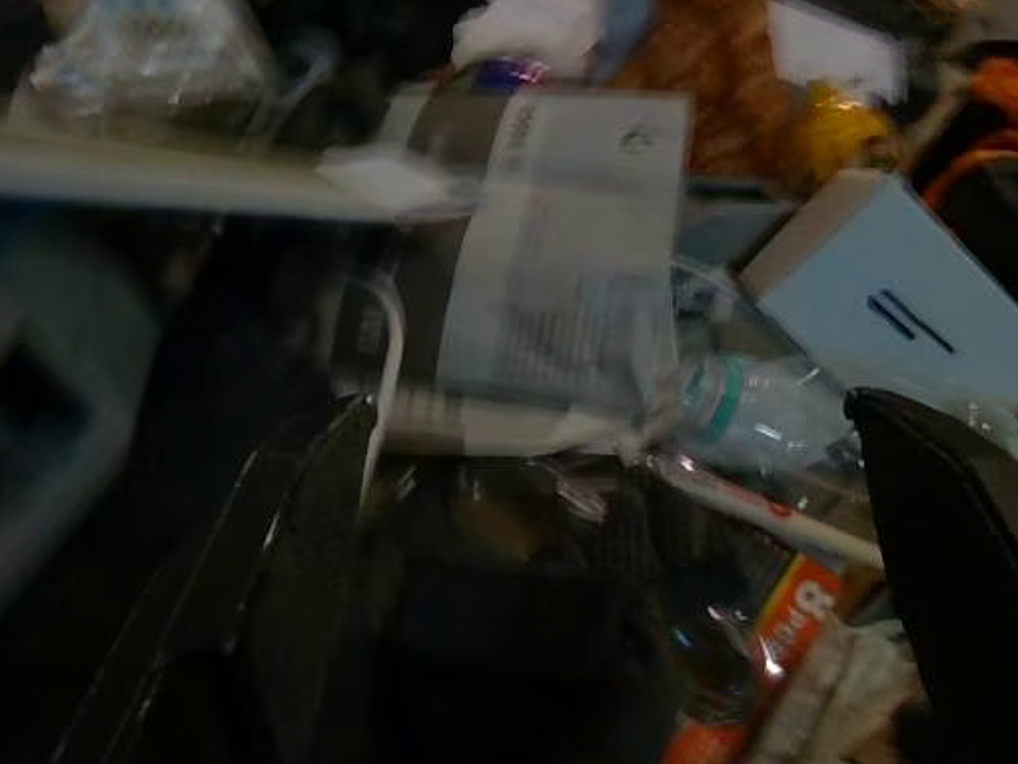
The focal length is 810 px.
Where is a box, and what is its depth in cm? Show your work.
Location: (867, 280)
Edges: (800, 212), (972, 395)
Apparent size = sqrt((972 - 800)^2 + (395 - 212)^2) = 251 px
Actual size: about 9.1 cm
Distance from the camera = focal length * actual size / apparent size = 810 * 9.1 / 251 = 29.4 cm
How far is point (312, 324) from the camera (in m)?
0.237
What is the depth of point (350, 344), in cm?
23.5
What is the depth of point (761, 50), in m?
0.342
